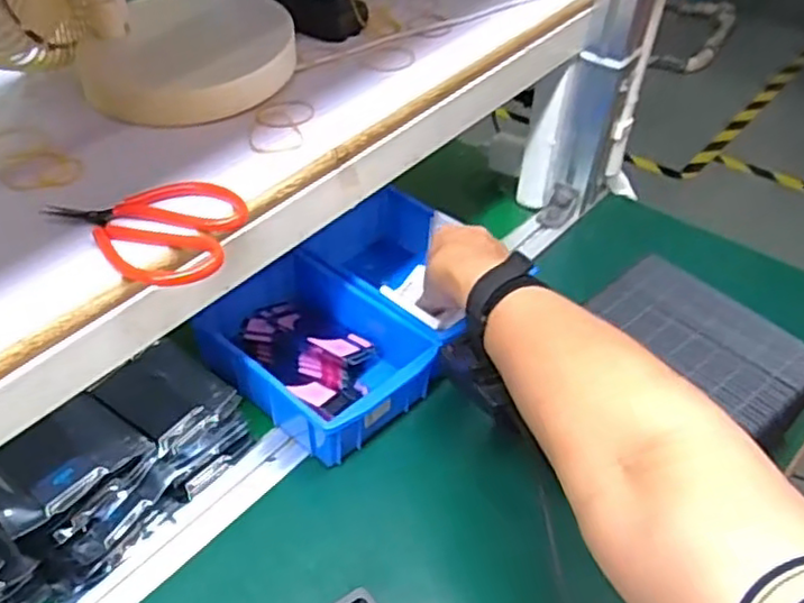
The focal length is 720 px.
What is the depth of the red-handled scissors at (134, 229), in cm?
44.3
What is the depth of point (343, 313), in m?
0.616
